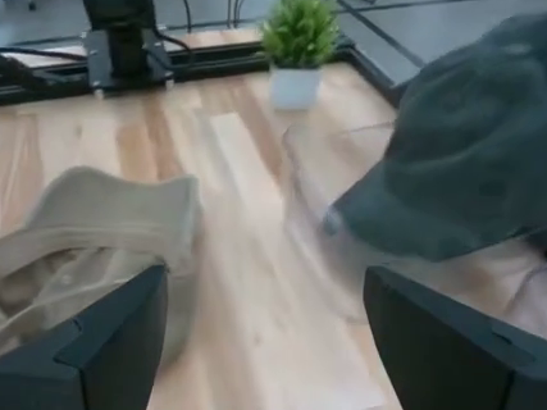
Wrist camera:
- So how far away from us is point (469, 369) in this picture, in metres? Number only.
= 0.071
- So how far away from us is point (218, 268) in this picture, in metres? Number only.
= 0.401
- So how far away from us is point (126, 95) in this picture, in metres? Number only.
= 0.609
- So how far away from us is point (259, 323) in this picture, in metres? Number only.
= 0.363
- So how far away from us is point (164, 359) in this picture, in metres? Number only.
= 0.316
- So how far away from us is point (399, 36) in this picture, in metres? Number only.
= 2.875
